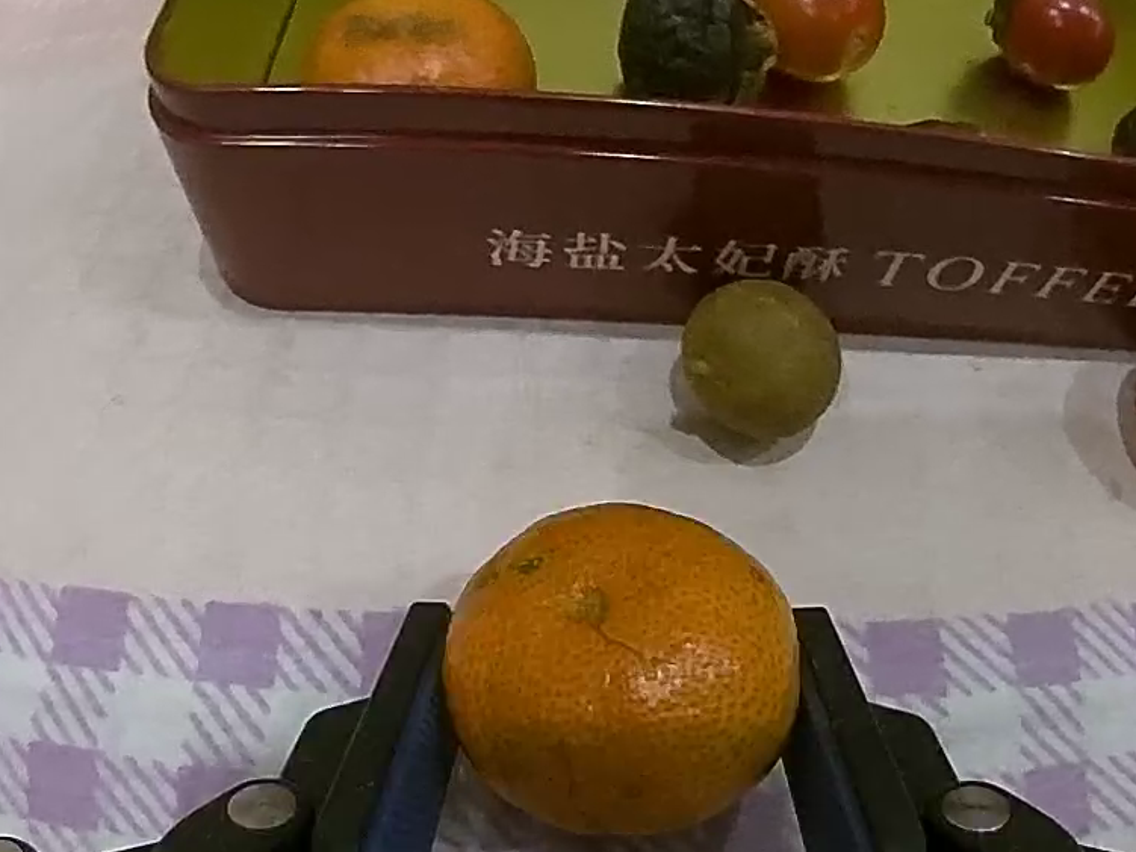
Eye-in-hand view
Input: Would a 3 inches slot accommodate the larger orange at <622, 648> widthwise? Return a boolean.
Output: True
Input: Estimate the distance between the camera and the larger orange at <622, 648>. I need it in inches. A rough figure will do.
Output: 4 inches
